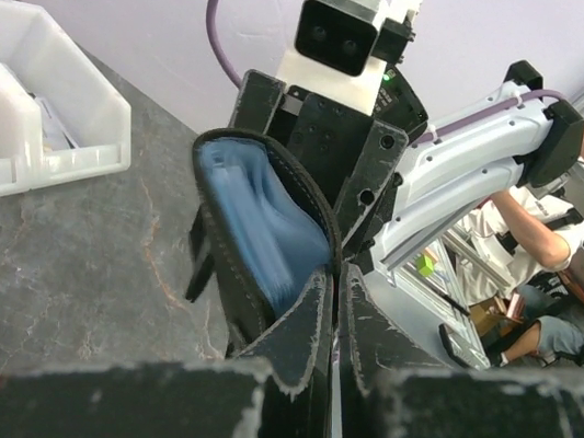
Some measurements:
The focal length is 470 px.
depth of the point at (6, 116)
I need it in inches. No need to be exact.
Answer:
Approximately 16 inches.
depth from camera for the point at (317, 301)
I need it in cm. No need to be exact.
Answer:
Approximately 11 centimetres.
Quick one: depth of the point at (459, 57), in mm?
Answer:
Approximately 706 millimetres.
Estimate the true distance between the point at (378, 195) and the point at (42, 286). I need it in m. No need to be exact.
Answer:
Approximately 0.29 metres.
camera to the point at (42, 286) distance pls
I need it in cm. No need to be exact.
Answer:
Approximately 39 centimetres.
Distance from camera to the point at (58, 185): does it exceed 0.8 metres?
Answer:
No.
